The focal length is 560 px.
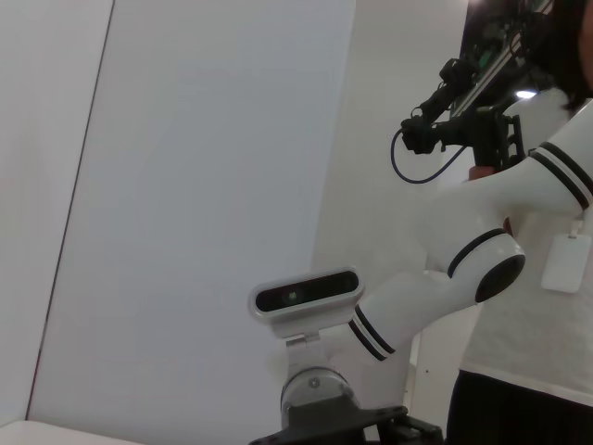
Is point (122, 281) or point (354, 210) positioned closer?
point (122, 281)

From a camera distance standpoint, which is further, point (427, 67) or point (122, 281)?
point (427, 67)

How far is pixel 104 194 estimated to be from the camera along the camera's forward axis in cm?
90.4

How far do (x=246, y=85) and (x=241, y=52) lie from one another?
0.056 metres

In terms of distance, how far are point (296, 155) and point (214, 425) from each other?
44.2 centimetres

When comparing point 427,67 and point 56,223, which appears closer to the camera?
point 56,223

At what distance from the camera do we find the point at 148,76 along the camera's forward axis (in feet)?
3.017

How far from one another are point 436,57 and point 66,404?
1462 mm

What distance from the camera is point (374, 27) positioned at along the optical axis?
5.953ft

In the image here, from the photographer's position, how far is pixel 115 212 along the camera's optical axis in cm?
90.1

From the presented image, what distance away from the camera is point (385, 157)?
172.7cm

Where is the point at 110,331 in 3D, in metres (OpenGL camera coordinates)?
(-0.279, -0.165, -0.882)

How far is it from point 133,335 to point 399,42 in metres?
1.326

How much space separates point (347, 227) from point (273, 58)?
0.835m

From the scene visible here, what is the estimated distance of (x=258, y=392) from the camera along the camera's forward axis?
0.885 meters

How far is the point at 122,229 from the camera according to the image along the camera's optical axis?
899 millimetres

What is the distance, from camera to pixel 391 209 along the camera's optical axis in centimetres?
169.6

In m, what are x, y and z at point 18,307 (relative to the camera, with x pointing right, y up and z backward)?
(-0.380, -0.115, -0.795)

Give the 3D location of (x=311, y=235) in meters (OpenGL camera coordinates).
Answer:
(0.034, -0.017, -0.902)

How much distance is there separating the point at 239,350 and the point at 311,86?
44.0cm

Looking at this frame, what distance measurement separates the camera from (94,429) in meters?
0.864
